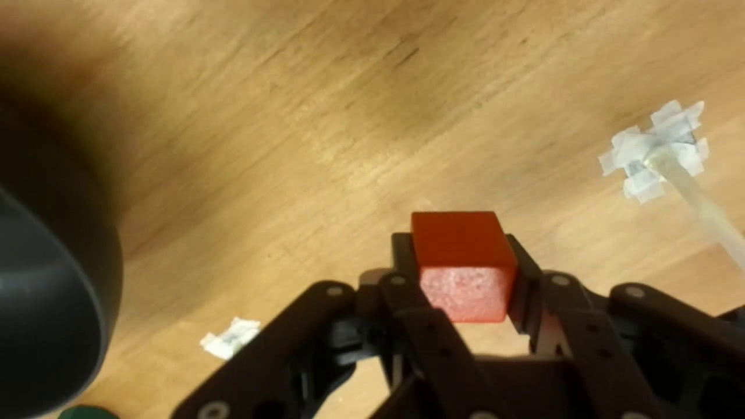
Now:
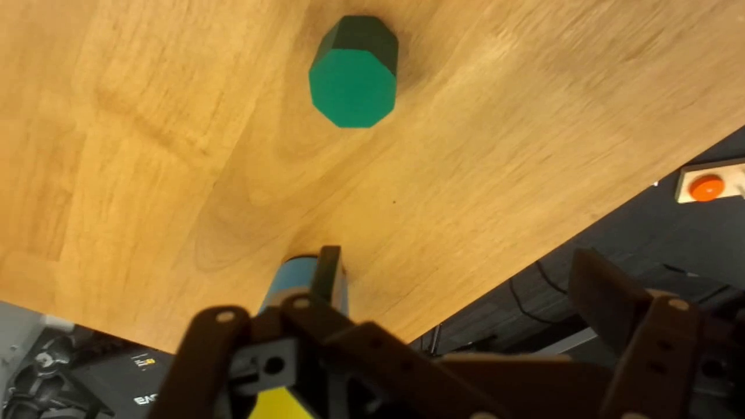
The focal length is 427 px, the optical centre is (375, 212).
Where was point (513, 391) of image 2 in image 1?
on the gripper
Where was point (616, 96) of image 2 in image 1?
out of view
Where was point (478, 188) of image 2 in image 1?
out of view
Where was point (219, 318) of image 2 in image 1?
on the gripper
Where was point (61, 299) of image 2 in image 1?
out of view
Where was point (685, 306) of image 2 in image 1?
on the gripper
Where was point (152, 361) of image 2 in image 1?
out of view
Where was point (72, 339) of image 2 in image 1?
out of view
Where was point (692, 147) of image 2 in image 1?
out of view
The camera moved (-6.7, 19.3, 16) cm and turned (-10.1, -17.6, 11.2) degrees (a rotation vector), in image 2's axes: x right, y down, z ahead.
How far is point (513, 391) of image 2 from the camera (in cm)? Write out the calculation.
Same point in image 1: it moves with the camera, so can't triangulate
Estimated depth ≈ 8.6 cm
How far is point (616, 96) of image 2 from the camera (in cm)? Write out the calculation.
Same point in image 1: out of view, so can't triangulate
Estimated depth ≈ 21.8 cm
